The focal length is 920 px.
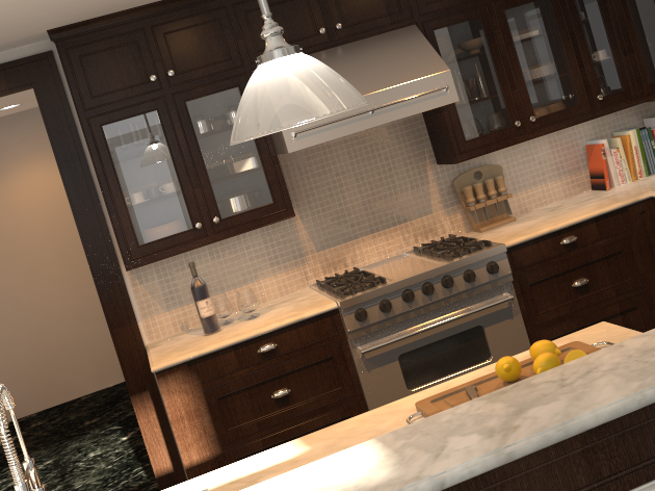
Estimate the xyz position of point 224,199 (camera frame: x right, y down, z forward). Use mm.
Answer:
(-530, -238, 4698)

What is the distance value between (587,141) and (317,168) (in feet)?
5.44

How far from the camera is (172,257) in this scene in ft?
16.2

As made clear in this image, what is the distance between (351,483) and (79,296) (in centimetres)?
680

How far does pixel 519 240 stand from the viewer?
4739mm

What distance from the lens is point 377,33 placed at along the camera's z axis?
15.8ft

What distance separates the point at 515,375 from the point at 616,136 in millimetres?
3206

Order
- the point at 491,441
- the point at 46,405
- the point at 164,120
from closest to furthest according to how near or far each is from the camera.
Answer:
the point at 491,441, the point at 164,120, the point at 46,405

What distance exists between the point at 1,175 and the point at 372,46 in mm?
4547

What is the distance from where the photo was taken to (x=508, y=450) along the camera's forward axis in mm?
1835

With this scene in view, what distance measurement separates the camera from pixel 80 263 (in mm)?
8269

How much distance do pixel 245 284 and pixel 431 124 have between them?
1.37 meters

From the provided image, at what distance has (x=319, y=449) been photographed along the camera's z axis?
2.66m

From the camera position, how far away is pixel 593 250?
487 cm

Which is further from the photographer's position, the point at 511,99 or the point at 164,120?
the point at 511,99

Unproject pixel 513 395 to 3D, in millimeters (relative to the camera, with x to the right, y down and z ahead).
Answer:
(414, 332, 2092)

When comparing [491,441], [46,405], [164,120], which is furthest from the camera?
[46,405]

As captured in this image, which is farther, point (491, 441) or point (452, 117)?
point (452, 117)

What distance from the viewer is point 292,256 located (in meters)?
5.11

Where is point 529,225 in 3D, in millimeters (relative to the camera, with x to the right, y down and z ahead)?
(1096, -112, 4997)

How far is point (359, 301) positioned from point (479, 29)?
1.67 metres

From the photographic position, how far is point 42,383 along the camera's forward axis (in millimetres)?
8278
